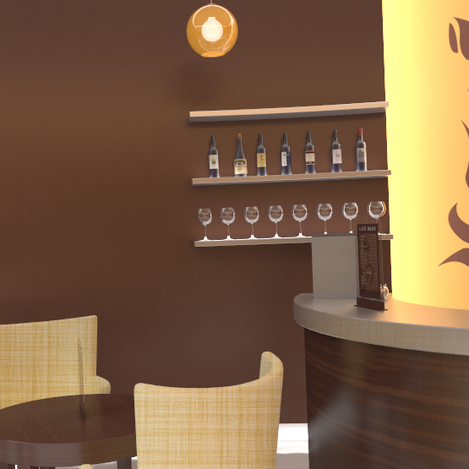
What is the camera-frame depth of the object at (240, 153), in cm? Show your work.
Opposite edges: (238, 133), (241, 176)
Real size across the view: about 29.4 cm
Size in the image = sqrt((241 - 238)^2 + (176 - 133)^2) = 43 px
Focal length: about 750 px
Depth = focal length * real size / size in the image = 750 * 29.4 / 43 = 512.8 cm
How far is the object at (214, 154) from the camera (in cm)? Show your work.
Opposite edges: (212, 135), (214, 177)
Real size across the view: about 28.9 cm
Size in the image = sqrt((214 - 212)^2 + (177 - 135)^2) = 42 px
Depth = focal length * real size / size in the image = 750 * 28.9 / 42 = 516.1 cm
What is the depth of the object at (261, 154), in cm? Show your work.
Opposite edges: (261, 133), (261, 175)
Real size across the view: about 28.9 cm
Size in the image = 175 - 133 = 42 px
Depth = focal length * real size / size in the image = 750 * 28.9 / 42 = 516.1 cm
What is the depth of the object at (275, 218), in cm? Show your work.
Opposite edges: (275, 205), (277, 238)
Real size across the view: about 22.7 cm
Size in the image = sqrt((277 - 275)^2 + (238 - 205)^2) = 33 px
Depth = focal length * real size / size in the image = 750 * 22.7 / 33 = 515.9 cm
